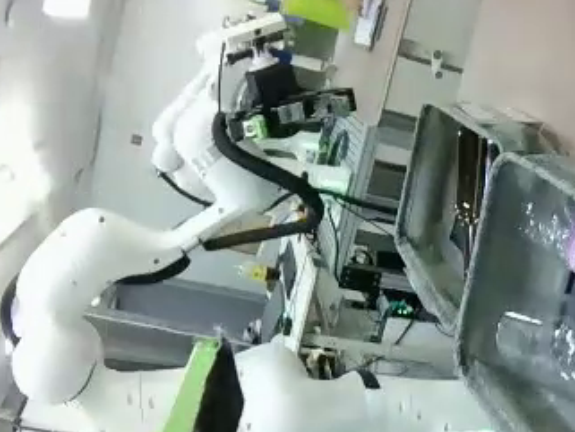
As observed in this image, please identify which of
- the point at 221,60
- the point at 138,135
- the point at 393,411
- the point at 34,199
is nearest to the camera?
the point at 221,60

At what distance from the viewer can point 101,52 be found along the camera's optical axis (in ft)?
17.396

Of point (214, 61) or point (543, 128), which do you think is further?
point (214, 61)

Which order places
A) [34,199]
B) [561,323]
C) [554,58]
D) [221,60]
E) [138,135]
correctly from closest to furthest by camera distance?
[561,323] → [554,58] → [221,60] → [34,199] → [138,135]

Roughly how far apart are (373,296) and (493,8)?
5.770 feet

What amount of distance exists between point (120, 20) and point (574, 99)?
5.282 metres

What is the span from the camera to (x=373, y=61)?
2.400 metres

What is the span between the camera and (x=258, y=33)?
778 millimetres

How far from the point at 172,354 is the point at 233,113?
4476mm

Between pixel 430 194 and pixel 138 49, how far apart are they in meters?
4.945

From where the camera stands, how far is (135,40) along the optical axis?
17.715 ft

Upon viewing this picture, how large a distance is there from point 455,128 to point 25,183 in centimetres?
389.8

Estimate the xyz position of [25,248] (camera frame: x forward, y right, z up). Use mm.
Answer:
(4466, -1910, -249)

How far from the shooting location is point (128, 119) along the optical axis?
5.542 meters

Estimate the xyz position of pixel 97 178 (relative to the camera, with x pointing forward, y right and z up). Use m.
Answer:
(5.652, -1.710, 0.317)

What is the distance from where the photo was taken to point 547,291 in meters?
0.584

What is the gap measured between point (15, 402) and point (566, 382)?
164.09 inches

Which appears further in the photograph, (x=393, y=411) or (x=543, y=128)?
(x=393, y=411)

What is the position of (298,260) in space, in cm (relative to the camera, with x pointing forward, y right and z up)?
(280.8, 4.4, -19.4)

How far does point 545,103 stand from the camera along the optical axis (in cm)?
69.6

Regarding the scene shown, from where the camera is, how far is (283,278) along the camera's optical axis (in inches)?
120.46

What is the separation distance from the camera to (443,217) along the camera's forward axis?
3.046ft

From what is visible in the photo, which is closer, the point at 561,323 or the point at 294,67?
the point at 561,323
